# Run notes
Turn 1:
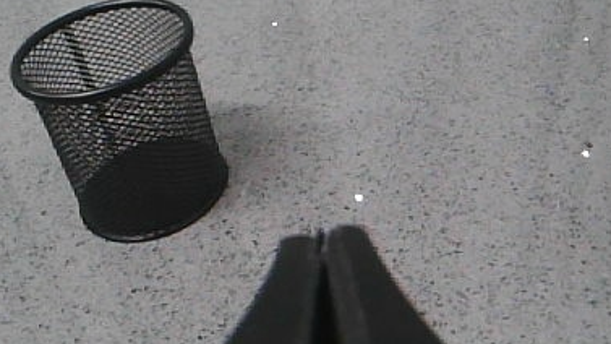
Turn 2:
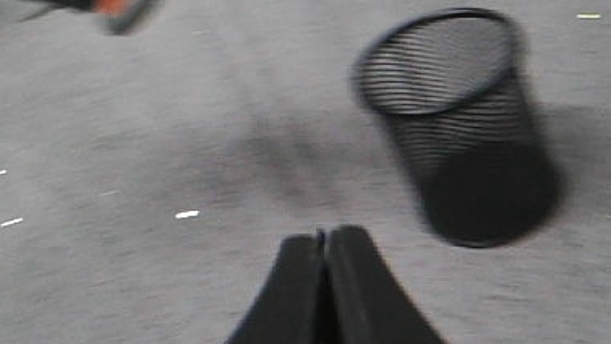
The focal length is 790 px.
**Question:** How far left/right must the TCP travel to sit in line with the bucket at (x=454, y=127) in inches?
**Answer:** right 2.4 inches

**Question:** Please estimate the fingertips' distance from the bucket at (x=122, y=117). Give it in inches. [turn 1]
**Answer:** 10.3 inches

